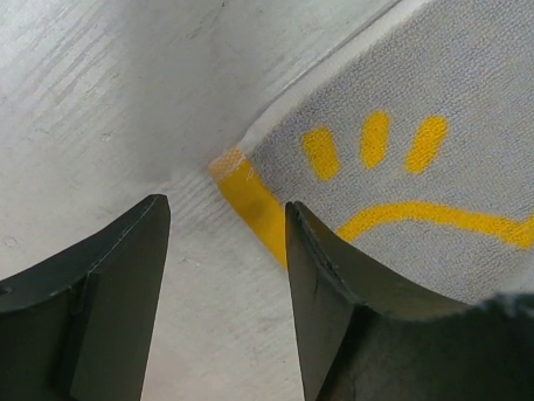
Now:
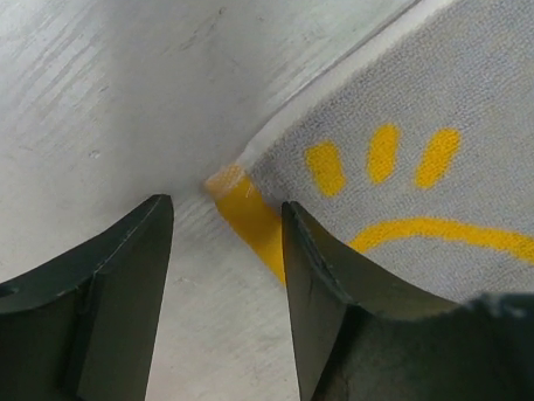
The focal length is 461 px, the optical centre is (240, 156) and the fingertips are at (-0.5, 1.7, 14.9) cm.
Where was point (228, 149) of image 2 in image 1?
[230, 133]
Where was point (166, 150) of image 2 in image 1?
[172, 134]
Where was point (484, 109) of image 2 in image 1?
[469, 97]
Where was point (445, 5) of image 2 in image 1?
out of view
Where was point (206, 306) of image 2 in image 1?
[208, 287]
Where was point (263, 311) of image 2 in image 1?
[263, 292]
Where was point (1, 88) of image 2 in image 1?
[21, 74]
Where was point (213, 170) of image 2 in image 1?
[216, 154]
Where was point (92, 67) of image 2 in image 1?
[105, 55]
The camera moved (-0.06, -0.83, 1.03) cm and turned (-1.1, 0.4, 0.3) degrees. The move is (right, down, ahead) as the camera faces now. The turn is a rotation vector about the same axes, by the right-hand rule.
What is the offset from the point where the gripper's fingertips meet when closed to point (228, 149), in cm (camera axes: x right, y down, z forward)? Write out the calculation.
Same point in image 1: (230, 133)
Lens distortion: small
Without the rotation = (230, 133) rotated by (1.1, -0.4, -0.3) degrees = (227, 124)
Parallax in y = 124 - 149 = -25 px
Pixels from centre = 124 - 156 = -32 px
Depth = (focal length * move down - pixels from centre * move ahead) / parallax = (461 * (-0.83) - (-32) * 1.03) / (-25) = (-382.63 - (-32.96)) / (-25) = -349.67 / (-25) = 14.0 cm
Right of the camera = (x - centre x) * depth / focal length = (228 - 240) * 14.0 / 461 = -0.4 cm
Down from the camera = (y - centre y) * depth / focal length = (149 - 156) * 14.0 / 461 = -0.2 cm
Offset = (right, down, depth) - fingertips = (-0.4, -0.2, 14.0) - (-0.5, 1.7, 14.9) = (0.1, -1.9, -0.9) cm
If I closed now, would that point be between the fingertips? no
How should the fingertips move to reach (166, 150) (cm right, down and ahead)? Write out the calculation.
Same point in image 1: (172, 134)
Lens distortion: small
Without the rotation = (172, 134) rotated by (1.1, -0.4, -0.3) degrees = (168, 125)
Parallax in y = 125 - 150 = -25 px
Pixels from centre = 125 - 156 = -31 px
Depth = (focal length * move down - pixels from centre * move ahead) / parallax = (461 * (-0.83) - (-31) * 1.03) / (-25) = (-382.63 - (-31.93)) / (-25) = -350.7 / (-25) = 14.0 cm
Right of the camera = (x - centre x) * depth / focal length = (166 - 240) * 14.0 / 461 = -2.2 cm
Down from the camera = (y - centre y) * depth / focal length = (150 - 156) * 14.0 / 461 = -0.2 cm
Offset = (right, down, depth) - fingertips = (-2.2, -0.2, 14.0) - (-0.5, 1.7, 14.9) = (-1.7, -1.9, -0.9) cm
If I closed now, would that point be between the fingertips? no
